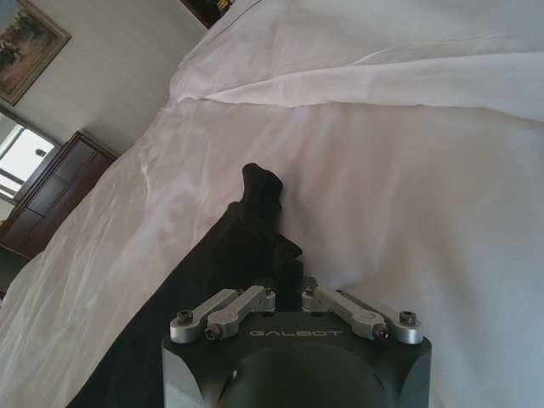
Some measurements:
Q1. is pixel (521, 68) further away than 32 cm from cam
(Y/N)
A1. N

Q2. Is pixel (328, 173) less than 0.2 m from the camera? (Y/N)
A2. N

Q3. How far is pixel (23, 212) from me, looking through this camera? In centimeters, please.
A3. 273.2 cm

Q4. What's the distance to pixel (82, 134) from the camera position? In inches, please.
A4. 109.1 in

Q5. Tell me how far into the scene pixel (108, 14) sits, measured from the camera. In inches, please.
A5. 118.7 in

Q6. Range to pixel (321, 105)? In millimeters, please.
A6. 324 mm

